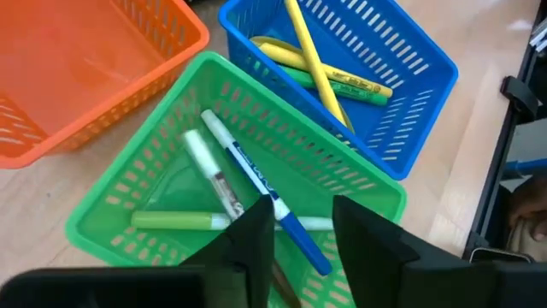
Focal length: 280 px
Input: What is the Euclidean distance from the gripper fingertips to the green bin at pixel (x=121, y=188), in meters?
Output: My estimate: 0.093 m.
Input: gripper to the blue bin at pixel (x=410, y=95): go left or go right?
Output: Confirmed: right.
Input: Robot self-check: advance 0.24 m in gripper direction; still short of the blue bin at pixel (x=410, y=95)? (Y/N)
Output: N
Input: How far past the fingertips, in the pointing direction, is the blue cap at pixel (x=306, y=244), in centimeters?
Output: I'd say 5.3 cm.
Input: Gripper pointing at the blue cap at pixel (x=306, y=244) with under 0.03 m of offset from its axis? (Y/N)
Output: N
